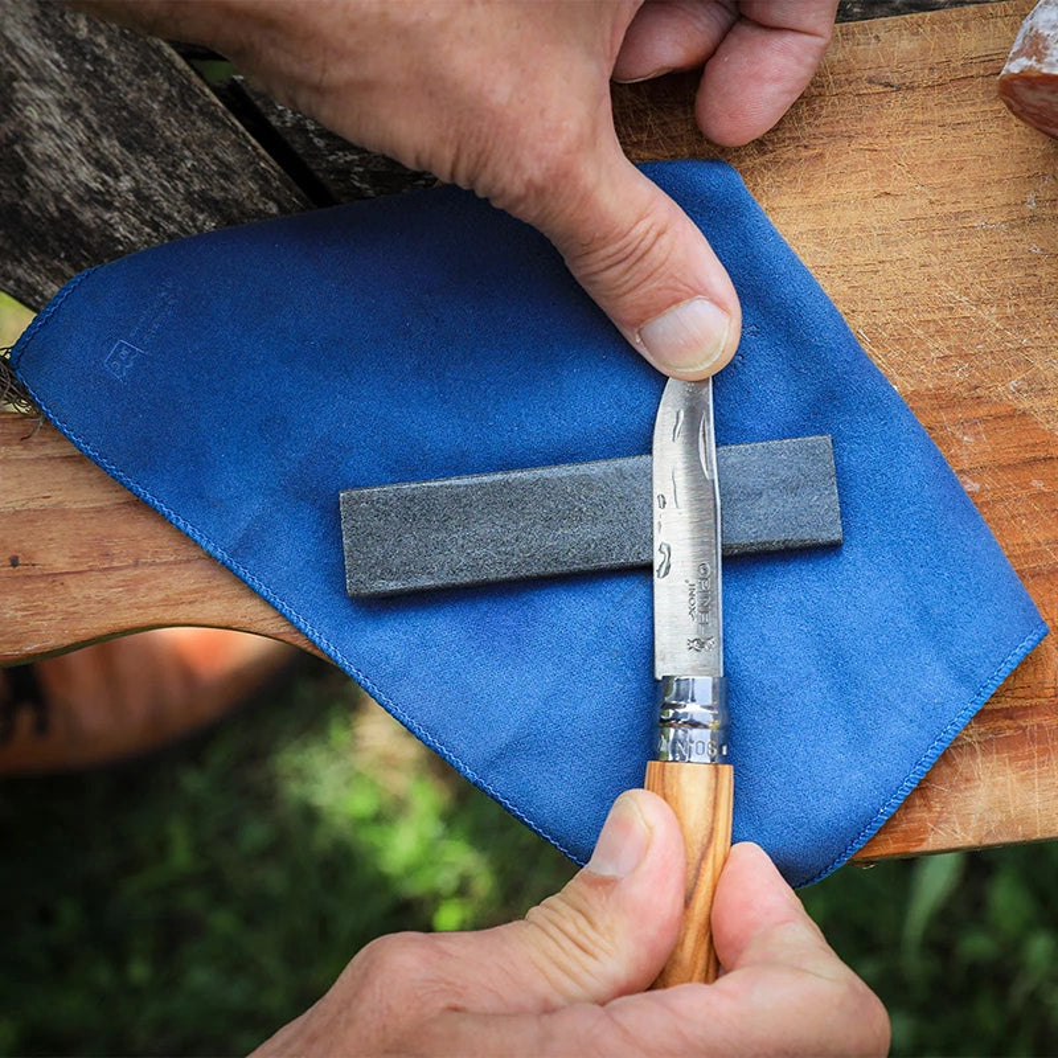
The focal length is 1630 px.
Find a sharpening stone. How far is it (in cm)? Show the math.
Position in the image: (575, 520)
Endpoints: (345, 544), (833, 488)
Span in the image = √((833 − 345)² + (544 − 488)²) = 491 px
Actual span ≈ 9.9 cm
Distance = focal length × actual span ÷ span in the image = 1630 × 9.9 ÷ 491 = 32.9 cm
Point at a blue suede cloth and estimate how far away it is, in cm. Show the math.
Position in the image: (513, 392)
Endpoints: (69, 288), (989, 693)
Span in the image = √((989 − 69)² + (693 − 288)²) = 1005 px
Actual span ≈ 20.5 cm
Distance = focal length × actual span ÷ span in the image = 1630 × 20.5 ÷ 1005 = 33.2 cm
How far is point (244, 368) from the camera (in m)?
0.333
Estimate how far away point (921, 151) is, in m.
0.338
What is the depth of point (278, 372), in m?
0.333
